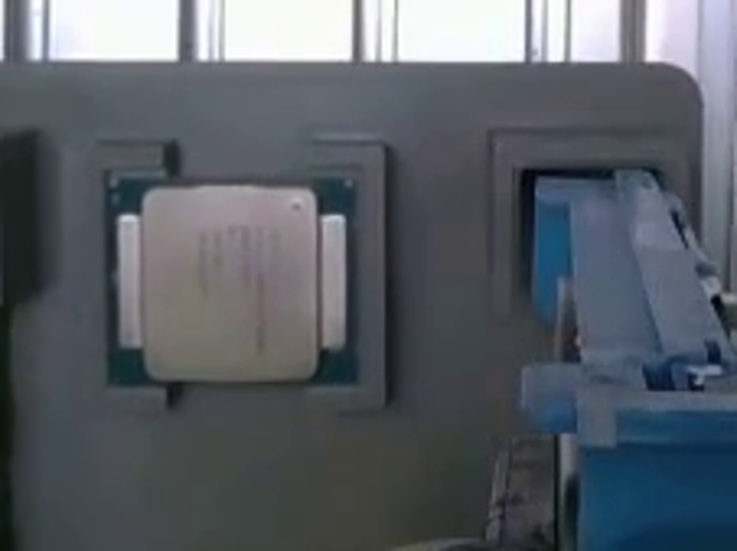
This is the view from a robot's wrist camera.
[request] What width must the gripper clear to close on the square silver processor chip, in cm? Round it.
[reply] Looks like 4 cm.
